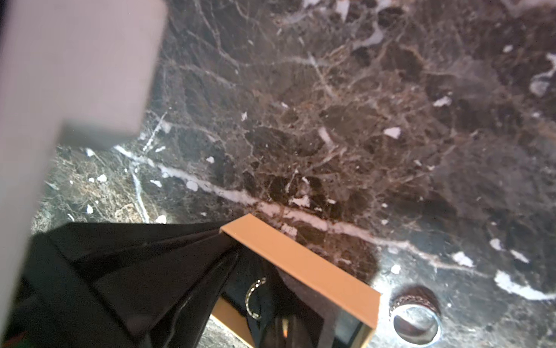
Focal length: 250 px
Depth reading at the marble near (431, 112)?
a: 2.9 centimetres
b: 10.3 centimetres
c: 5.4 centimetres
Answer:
b
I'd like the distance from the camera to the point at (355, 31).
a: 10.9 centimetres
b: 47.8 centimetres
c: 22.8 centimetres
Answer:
a
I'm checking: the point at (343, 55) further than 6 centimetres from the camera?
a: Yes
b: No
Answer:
a
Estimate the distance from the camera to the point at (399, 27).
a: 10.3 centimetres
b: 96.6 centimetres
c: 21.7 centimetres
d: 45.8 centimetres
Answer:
a
